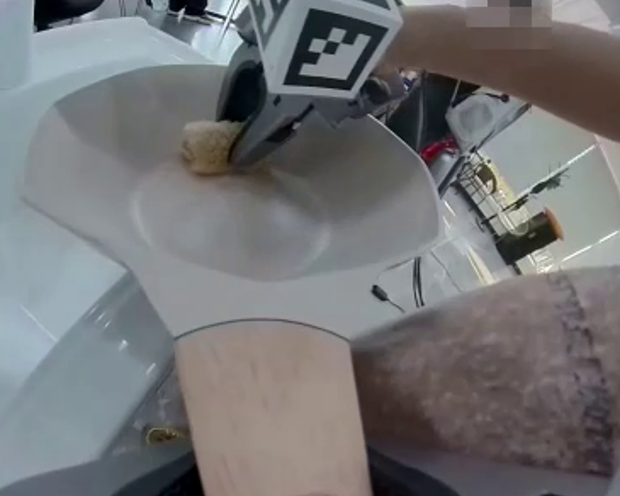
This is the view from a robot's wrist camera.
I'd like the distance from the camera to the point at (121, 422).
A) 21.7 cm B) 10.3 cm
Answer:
B)
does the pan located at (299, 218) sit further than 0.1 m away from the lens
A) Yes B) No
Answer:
A)
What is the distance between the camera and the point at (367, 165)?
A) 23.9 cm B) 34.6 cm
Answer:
A)
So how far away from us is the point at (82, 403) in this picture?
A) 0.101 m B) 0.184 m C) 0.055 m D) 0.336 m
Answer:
A)
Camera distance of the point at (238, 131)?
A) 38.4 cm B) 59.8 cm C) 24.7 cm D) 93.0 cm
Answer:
C)
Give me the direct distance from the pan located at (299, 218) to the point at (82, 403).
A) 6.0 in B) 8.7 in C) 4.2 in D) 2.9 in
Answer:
B)
